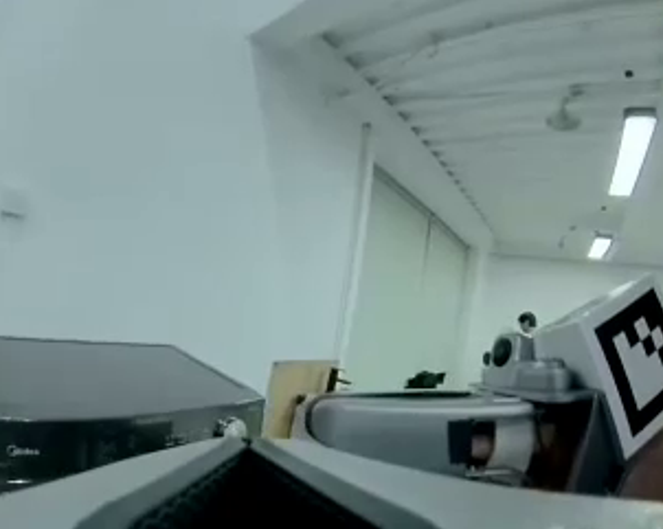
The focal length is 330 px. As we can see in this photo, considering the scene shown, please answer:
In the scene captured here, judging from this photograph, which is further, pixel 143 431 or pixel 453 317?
pixel 453 317

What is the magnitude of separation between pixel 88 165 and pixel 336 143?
4.831 feet

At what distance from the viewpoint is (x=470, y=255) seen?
516.4cm

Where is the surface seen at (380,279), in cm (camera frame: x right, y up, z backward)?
(41.6, -12.7, -283.6)

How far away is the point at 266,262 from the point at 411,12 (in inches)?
58.95

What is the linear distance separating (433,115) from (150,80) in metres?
2.005

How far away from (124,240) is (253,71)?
1047 mm

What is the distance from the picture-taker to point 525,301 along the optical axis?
4.782m

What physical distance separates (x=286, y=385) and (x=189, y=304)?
2.474ft

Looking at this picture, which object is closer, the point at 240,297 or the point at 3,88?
the point at 3,88

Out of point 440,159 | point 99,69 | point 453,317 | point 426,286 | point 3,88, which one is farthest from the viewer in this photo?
point 453,317

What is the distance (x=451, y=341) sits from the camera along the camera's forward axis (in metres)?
4.733

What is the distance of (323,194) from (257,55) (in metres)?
0.839

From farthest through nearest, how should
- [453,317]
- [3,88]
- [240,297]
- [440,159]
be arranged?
[453,317] > [440,159] > [240,297] > [3,88]

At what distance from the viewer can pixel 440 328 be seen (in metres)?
4.255

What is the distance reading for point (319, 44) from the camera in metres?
1.733

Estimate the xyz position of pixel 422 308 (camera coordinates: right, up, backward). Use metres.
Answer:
(1.004, -0.471, -3.686)

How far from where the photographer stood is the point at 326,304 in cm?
204.0

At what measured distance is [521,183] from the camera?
127.03 inches

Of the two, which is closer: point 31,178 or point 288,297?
point 31,178

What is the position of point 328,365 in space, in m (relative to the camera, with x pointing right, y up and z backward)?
(-0.007, -0.615, -1.991)

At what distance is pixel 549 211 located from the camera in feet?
12.153

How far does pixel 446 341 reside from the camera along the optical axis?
14.973 feet
